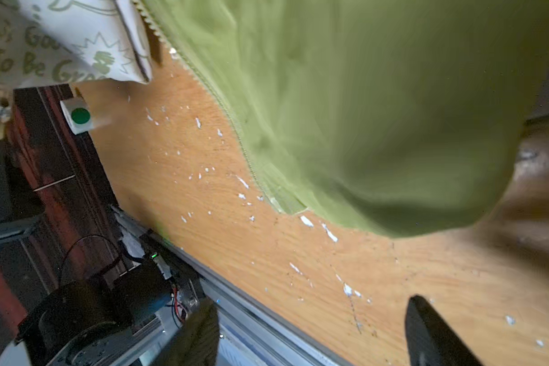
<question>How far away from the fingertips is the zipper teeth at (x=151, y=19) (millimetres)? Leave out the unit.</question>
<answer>152</answer>
